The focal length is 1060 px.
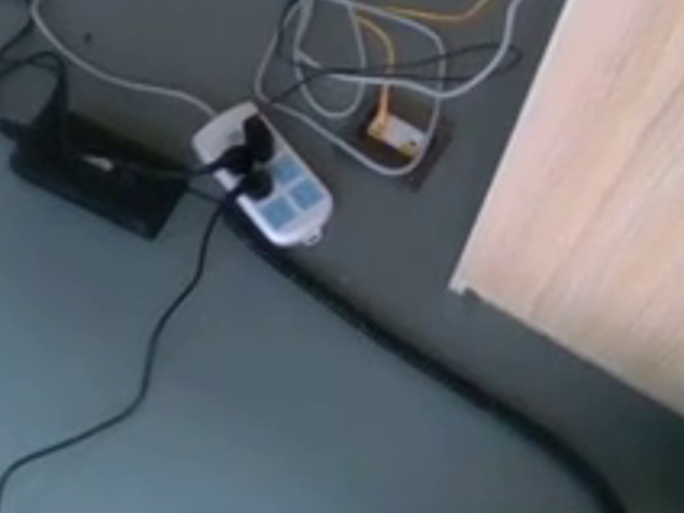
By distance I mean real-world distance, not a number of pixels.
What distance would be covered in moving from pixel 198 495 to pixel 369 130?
18.63 inches

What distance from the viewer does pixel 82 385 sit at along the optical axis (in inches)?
45.90

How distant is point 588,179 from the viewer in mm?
920

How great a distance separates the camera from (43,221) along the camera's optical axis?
4.063ft

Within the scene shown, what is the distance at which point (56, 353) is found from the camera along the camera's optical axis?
1178 millimetres

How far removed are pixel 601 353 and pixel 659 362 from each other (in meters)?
0.07

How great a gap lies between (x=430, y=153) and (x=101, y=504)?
55.7 cm

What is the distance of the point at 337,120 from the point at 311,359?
0.30m

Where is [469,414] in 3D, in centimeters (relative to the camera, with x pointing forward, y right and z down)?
(120.3, 13.6, 17.2)

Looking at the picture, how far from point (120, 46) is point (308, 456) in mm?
559

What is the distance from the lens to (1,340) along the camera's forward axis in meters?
1.18

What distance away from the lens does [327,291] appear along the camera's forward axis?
48.52 inches

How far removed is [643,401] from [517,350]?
0.477 feet

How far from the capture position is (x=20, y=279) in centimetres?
120.6

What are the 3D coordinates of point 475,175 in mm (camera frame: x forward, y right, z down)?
(1304, 158, -98)

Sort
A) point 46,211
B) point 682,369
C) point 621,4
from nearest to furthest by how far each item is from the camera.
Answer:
point 621,4, point 682,369, point 46,211

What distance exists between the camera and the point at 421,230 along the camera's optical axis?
50.16 inches

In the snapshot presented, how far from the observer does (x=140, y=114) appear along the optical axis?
4.233 feet

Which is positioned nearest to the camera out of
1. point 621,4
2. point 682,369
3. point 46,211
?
point 621,4

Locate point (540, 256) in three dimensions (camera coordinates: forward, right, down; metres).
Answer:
(1.069, 0.192, -0.001)

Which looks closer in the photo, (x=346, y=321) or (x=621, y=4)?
(x=621, y=4)

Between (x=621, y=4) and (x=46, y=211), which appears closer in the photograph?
(x=621, y=4)
